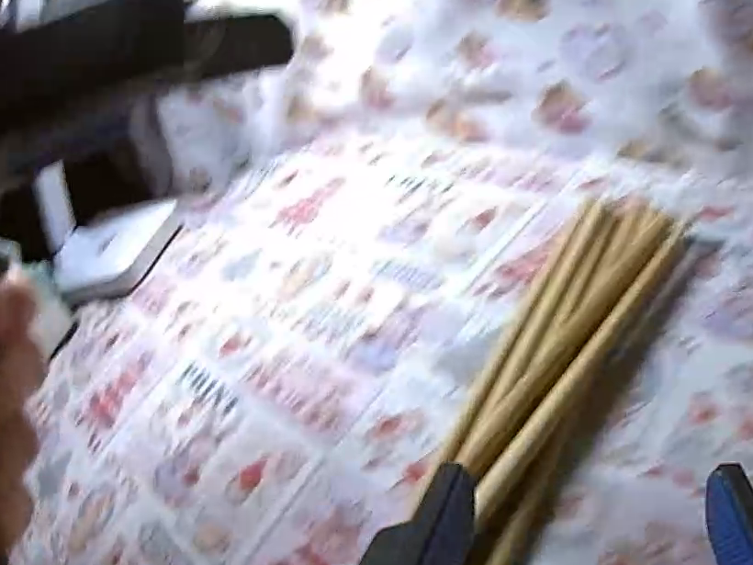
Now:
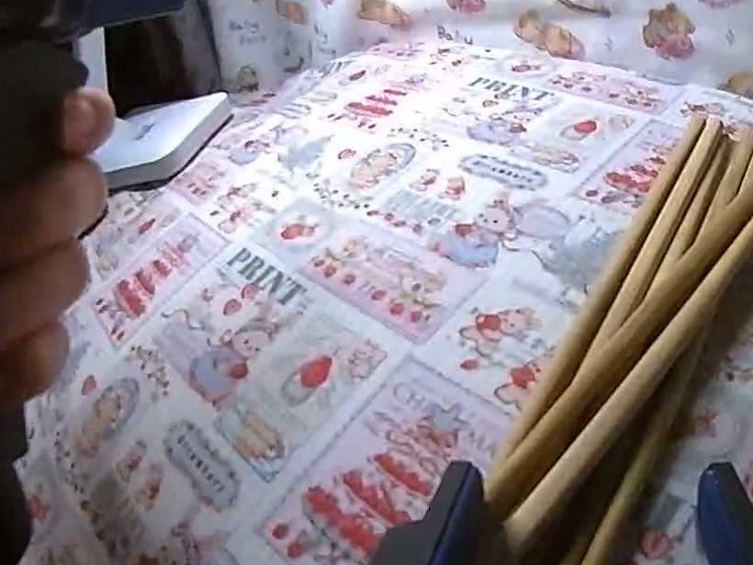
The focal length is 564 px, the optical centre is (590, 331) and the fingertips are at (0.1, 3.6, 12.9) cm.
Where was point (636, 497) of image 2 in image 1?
out of view
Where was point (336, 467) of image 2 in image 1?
[269, 557]
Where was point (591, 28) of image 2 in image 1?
[493, 112]
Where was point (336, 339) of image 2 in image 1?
[267, 445]
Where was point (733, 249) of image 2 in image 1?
[603, 330]
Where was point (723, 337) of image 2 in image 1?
[591, 421]
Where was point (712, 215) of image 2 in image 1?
[587, 297]
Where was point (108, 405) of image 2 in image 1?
[91, 508]
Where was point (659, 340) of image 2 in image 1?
[529, 424]
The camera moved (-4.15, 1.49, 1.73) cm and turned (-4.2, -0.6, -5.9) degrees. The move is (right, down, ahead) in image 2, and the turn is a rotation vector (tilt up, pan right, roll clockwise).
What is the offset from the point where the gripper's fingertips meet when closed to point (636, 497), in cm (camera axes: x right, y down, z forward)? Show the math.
Match in image 1: out of view, so can't triangulate
Depth by eye ~ 13.8 cm
Right of the camera ~ 1.2 cm
Down from the camera ~ 4.2 cm
From the fingertips = (right, down, depth) - fingertips = (1.2, 4.2, 13.8) - (0.1, 3.6, 12.9) = (1.1, 0.6, 0.9) cm
Between the fingers? maybe
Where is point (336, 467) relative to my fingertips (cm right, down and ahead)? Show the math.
Match in image 1: (269, 557)
Lens distortion: too large to triangulate
Depth by eye ~ 14.7 cm
Right of the camera ~ -7.3 cm
Down from the camera ~ 3.9 cm
From the fingertips = (right, down, depth) - fingertips = (-7.3, 3.9, 14.7) - (0.1, 3.6, 12.9) = (-7.4, 0.3, 1.8) cm
Between the fingers? no
